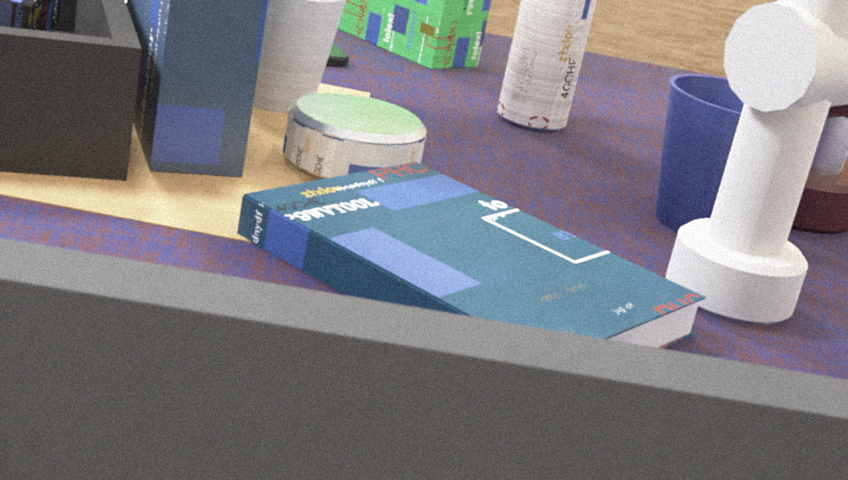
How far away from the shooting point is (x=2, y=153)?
0.68 metres

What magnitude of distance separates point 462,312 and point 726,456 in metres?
0.30

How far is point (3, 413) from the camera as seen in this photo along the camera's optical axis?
27.6 centimetres

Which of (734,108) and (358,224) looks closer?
(358,224)

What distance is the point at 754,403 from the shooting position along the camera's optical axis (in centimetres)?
27.8

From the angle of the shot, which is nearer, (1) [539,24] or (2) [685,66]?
(1) [539,24]

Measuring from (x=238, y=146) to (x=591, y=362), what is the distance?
1.582ft

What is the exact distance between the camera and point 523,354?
27.8 cm

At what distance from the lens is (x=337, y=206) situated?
668mm

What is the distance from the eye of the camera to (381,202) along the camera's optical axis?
2.250 ft

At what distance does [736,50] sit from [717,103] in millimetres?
180

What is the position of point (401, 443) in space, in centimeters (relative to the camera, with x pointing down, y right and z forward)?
(4.4, -0.5, 28.0)

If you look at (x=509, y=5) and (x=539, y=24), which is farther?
(x=509, y=5)

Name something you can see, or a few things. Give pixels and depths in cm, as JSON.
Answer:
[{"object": "book", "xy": [461, 256], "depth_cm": 63.7}]

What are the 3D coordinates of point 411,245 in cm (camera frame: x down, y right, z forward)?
(0.3, -0.6, 63.8)

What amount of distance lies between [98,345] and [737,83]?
46.5cm

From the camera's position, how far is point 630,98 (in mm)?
1105

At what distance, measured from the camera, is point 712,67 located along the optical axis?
371.2cm
